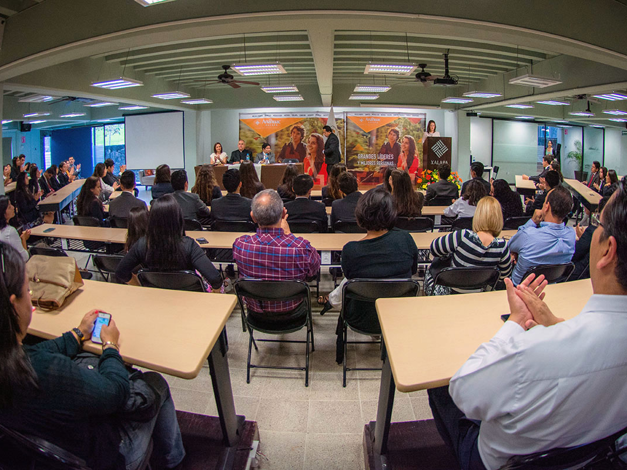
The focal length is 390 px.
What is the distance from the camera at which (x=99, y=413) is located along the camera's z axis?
114cm

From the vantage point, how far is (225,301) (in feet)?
5.78

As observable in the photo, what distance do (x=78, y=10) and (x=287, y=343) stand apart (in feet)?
14.8

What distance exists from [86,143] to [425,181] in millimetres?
15627

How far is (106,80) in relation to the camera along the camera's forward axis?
6.84 metres

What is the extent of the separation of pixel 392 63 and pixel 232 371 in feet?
17.0

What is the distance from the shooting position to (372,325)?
2.34 meters

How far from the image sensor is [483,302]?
1711mm

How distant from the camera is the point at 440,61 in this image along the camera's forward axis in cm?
809

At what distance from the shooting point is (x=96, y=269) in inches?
185

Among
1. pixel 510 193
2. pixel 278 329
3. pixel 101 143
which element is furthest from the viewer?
pixel 101 143

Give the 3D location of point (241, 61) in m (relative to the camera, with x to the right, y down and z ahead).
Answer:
(-1.49, -3.58, 8.02)

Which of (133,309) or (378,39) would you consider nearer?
(133,309)

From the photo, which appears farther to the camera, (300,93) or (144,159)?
(144,159)

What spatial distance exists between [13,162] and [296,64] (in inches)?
265

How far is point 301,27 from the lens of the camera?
4.18 meters

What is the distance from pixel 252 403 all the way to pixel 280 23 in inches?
143

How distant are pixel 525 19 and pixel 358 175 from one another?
768cm

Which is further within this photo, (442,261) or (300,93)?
(300,93)

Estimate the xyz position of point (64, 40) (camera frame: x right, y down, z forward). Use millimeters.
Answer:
(-2960, -2314, 4628)

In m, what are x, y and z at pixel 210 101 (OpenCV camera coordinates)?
(-2.63, -3.39, 9.90)

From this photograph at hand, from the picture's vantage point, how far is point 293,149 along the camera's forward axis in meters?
11.6

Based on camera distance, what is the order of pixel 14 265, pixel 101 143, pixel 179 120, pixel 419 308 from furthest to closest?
pixel 101 143 > pixel 179 120 > pixel 419 308 > pixel 14 265
